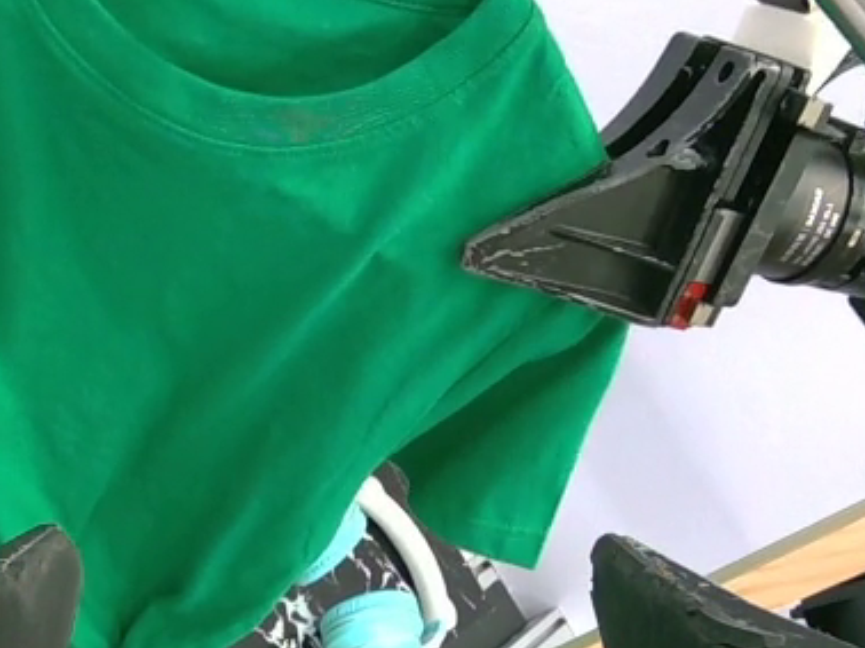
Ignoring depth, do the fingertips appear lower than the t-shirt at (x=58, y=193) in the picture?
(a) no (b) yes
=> (b) yes
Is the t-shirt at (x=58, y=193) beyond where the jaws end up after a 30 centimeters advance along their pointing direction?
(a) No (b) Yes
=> (a) No
